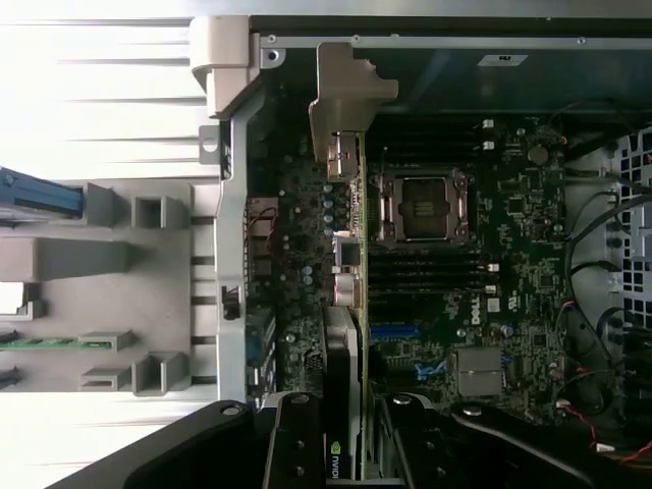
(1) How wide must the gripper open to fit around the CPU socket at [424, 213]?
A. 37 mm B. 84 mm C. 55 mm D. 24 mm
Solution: B
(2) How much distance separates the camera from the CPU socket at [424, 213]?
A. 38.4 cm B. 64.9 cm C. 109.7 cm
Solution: A
